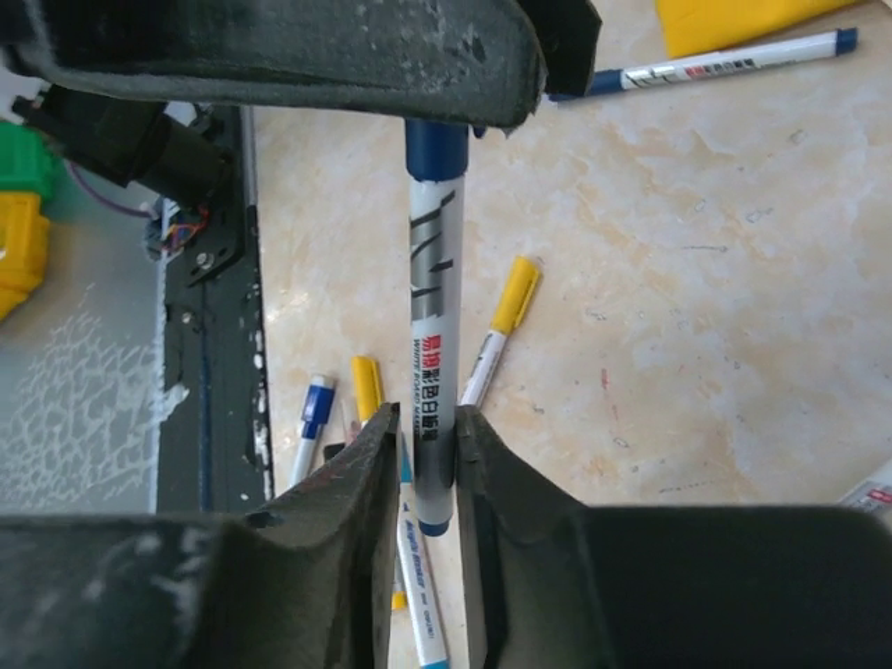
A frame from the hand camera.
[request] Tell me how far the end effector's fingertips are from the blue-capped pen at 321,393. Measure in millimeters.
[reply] 204mm
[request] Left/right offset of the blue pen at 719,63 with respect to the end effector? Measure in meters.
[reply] 0.135m right
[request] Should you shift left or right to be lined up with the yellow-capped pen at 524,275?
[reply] right
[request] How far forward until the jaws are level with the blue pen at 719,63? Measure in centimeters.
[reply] 18.5cm
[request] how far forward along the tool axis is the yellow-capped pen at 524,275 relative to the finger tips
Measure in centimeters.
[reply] 12.7cm
